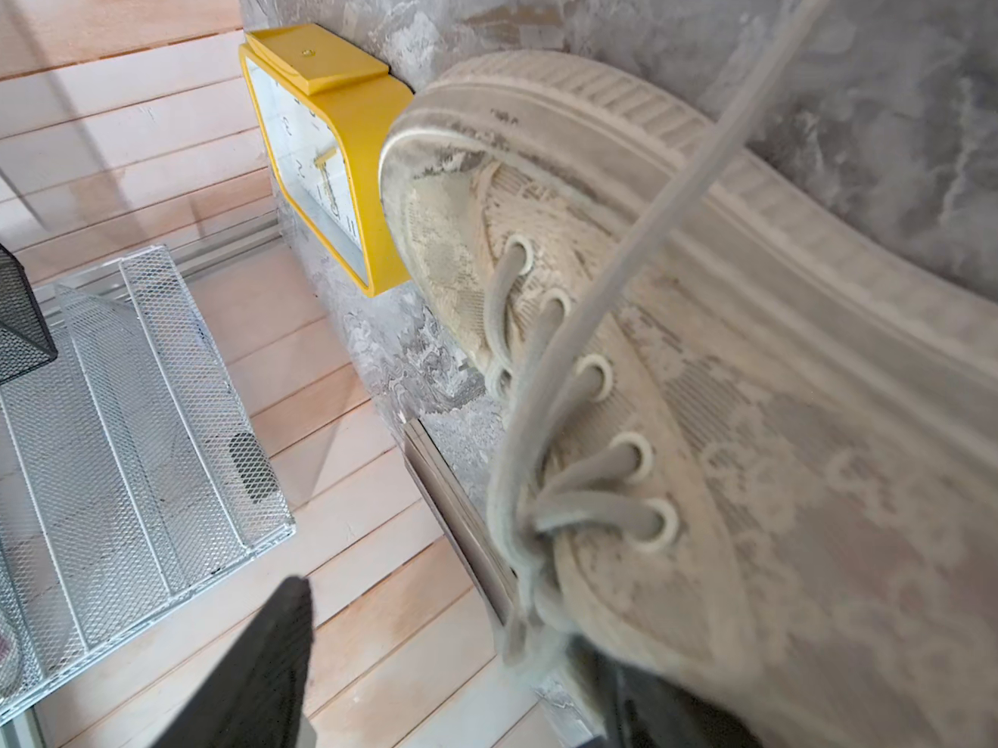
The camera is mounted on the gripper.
Robot, how far forward along the gripper's axis is the yellow clock seen at x=331, y=100 from your fingertips? Tell me briefly.
Answer: Something like 0.180 m.
Is the gripper currently to the right of the yellow clock seen at x=331, y=100, so that it must move left? (yes/no)
Answer: yes
